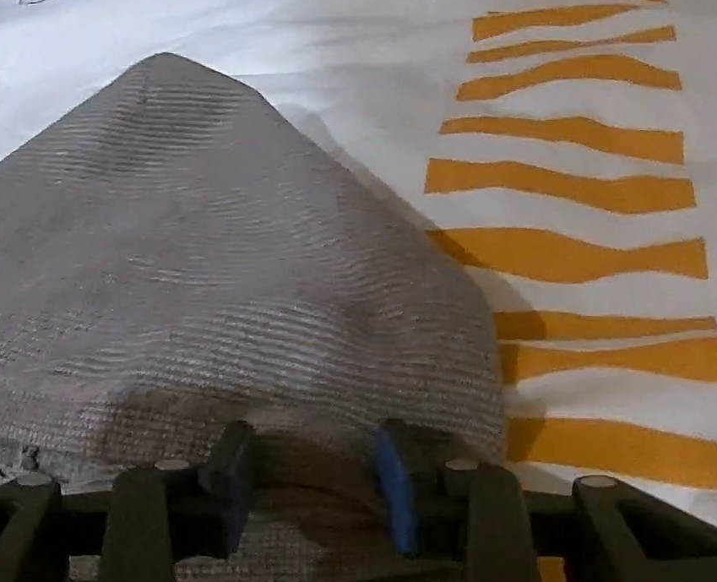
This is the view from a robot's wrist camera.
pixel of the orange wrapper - orange wrapper not found
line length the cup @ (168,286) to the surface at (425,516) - no cup in this image
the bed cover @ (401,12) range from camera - 319 mm
